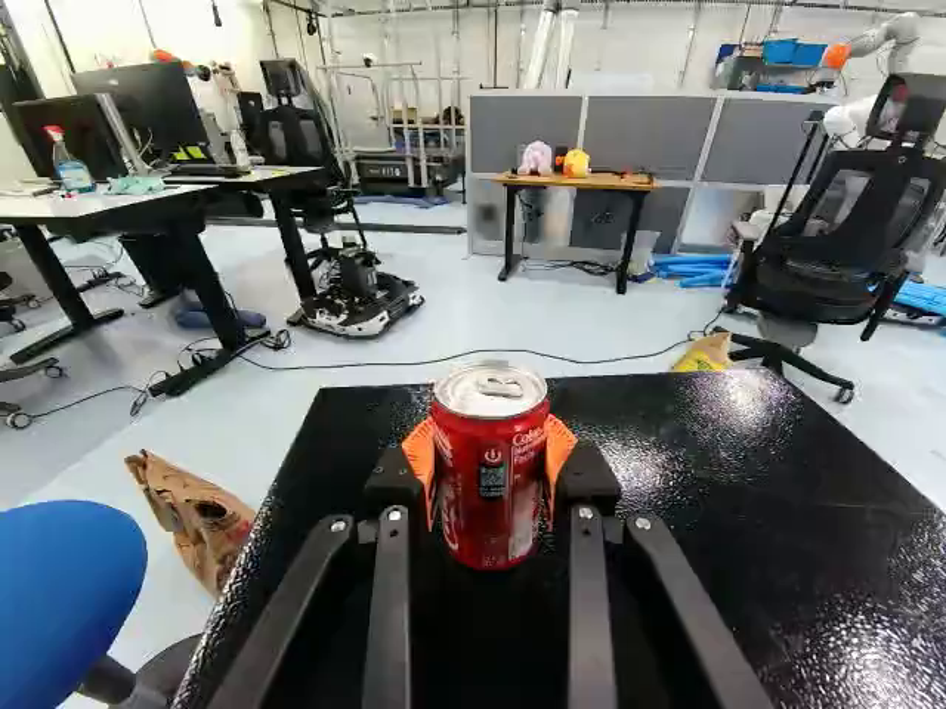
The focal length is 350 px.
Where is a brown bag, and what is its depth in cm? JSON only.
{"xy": [209, 520], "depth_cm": 74.5}
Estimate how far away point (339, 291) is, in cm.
201.0
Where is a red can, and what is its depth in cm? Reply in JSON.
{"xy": [491, 405], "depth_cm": 15.6}
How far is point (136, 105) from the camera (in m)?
1.395
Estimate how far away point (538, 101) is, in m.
2.310
